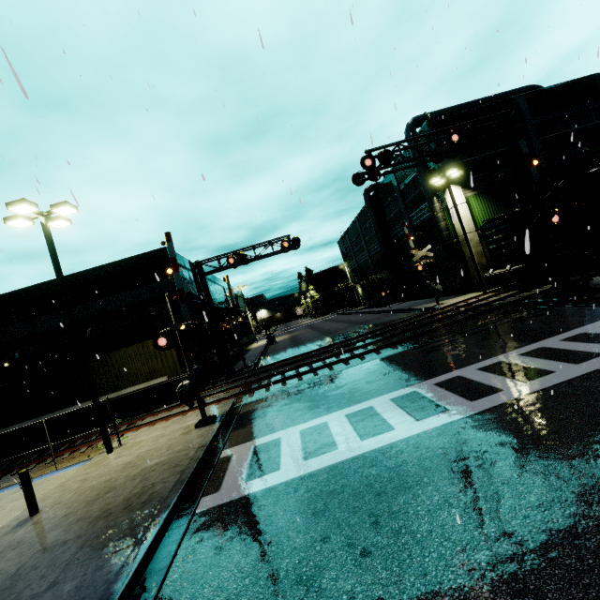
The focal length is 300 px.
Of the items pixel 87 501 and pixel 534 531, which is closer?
pixel 534 531

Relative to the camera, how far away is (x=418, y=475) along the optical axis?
511cm

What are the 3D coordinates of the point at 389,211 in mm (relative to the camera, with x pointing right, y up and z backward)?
(11163, 11047, -37406)

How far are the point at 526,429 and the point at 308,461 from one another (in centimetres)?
431

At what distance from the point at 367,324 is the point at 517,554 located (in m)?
26.7

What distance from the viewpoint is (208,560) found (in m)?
4.70

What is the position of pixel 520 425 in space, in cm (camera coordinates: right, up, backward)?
(414, -235, -562)

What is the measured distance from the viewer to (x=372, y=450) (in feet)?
20.9

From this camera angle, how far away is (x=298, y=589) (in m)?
3.72

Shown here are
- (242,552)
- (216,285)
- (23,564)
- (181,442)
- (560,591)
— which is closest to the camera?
(560,591)

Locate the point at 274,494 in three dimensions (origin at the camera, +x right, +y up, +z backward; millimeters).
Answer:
(-507, -3825, -5898)

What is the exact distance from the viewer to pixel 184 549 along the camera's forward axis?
512cm

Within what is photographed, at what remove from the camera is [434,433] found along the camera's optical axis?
6.27m

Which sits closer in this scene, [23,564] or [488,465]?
[488,465]

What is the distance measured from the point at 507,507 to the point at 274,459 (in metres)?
4.94

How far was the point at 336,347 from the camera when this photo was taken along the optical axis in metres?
19.4

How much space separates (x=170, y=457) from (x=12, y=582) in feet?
13.0

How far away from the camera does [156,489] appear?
7137 millimetres

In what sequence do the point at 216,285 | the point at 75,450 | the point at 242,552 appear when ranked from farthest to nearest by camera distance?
the point at 216,285 → the point at 75,450 → the point at 242,552

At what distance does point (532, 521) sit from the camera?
143 inches

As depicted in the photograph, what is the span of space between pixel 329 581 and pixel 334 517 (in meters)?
1.07

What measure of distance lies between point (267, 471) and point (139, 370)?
1453 cm

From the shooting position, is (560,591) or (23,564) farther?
(23,564)
